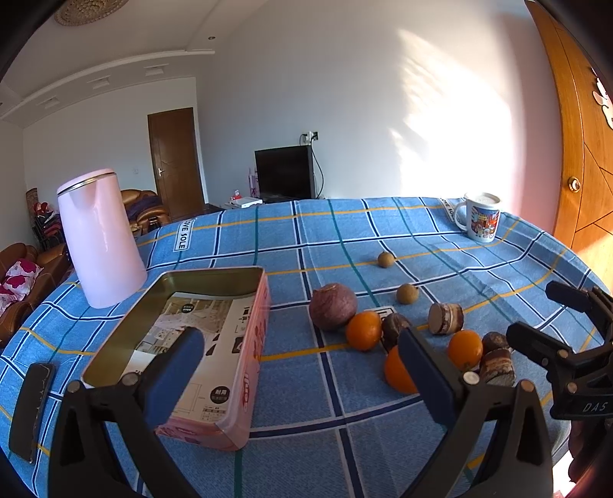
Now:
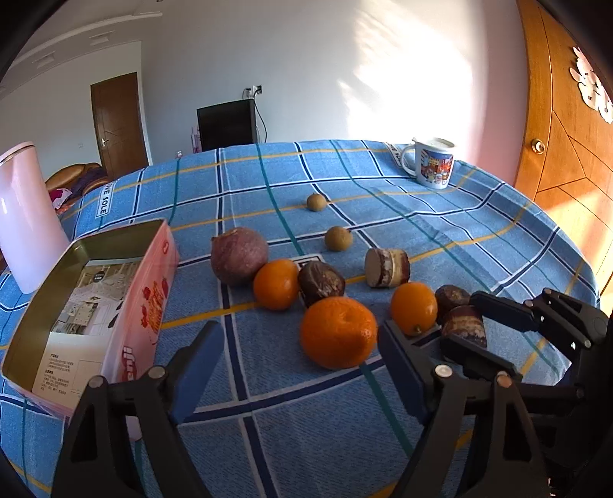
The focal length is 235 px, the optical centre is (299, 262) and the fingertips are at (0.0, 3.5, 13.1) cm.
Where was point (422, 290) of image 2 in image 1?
[472, 335]
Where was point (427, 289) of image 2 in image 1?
[476, 334]
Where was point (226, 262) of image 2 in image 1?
[326, 311]
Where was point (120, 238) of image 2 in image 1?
[214, 278]
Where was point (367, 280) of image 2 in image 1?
[430, 329]
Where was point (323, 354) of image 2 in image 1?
[399, 382]
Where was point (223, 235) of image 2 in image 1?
[322, 289]
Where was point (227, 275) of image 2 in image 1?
[324, 321]
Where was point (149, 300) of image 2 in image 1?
[257, 337]
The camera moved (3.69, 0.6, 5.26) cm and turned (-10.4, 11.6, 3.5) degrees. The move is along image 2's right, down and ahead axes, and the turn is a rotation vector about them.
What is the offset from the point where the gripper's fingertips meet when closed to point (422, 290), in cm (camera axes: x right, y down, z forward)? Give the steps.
In image 1: (472, 335)
Lens distortion: too large to triangulate
Depth by eye ≈ 14.9 cm
Right of the camera ≈ 8.7 cm
Down from the camera ≈ 2.0 cm
From the fingertips = (right, down, depth) - fingertips = (8.7, 2.0, 14.9) - (0.0, 3.5, 13.1) = (8.7, -1.5, 1.8) cm
Between the fingers? no
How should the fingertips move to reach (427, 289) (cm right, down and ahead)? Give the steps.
In image 1: (476, 334)
Lens distortion: too large to triangulate
Depth by eye ≈ 15.1 cm
Right of the camera ≈ 9.2 cm
Down from the camera ≈ 1.9 cm
From the fingertips = (right, down, depth) - fingertips = (9.2, 1.9, 15.1) - (0.0, 3.5, 13.1) = (9.2, -1.6, 2.0) cm
Between the fingers? no
